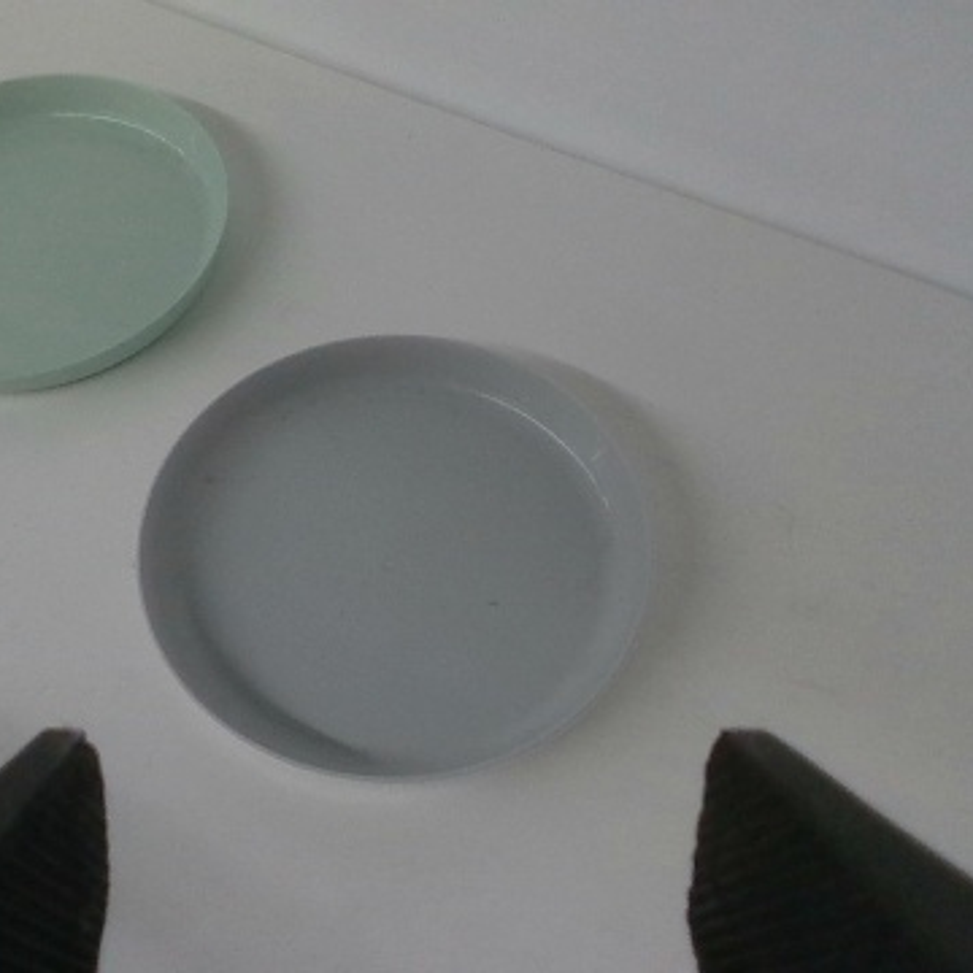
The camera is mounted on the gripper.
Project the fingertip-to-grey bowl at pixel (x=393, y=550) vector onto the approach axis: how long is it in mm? 316 millimetres
